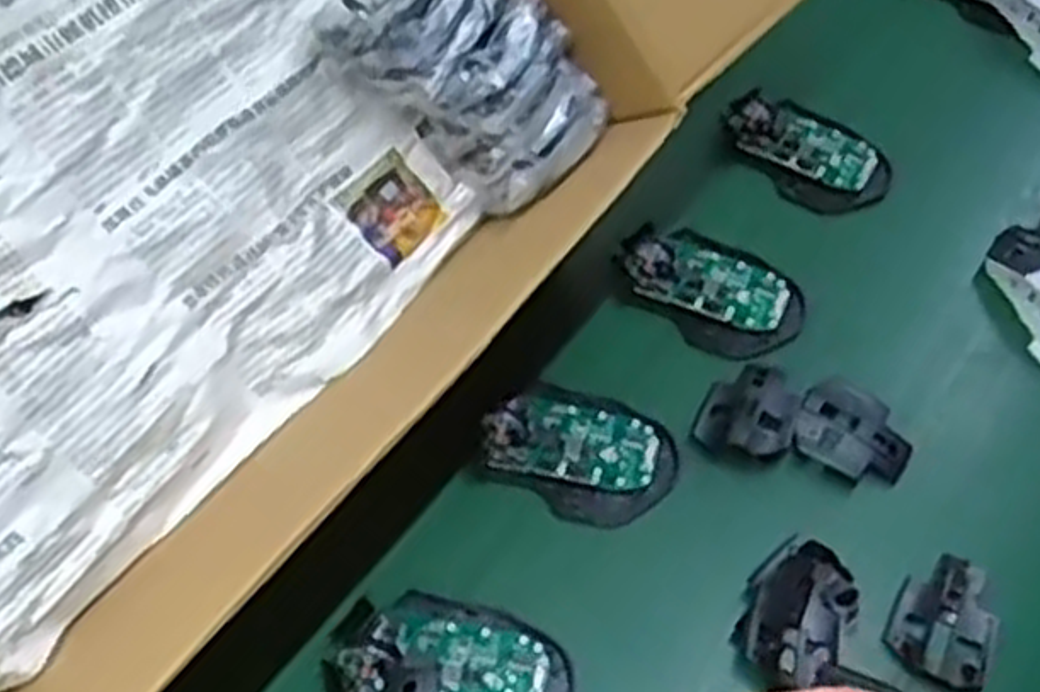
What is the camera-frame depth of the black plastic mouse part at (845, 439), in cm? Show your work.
Edge pixels: (798, 403), (907, 465)
True size across the line of sight ≈ 7.0 cm
Apparent size = sqrt((907 - 798)^2 + (465 - 403)^2) = 125 px
Focal length ≈ 1200 px
Depth = focal length * true size / apparent size = 1200 * 7.0 / 125 = 67.2 cm
